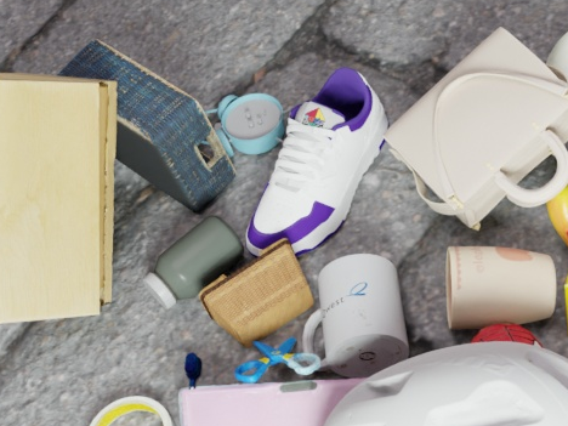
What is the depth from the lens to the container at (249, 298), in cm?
118.4
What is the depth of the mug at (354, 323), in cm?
113.8
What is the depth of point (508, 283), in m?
1.087
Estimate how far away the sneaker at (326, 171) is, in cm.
123.5
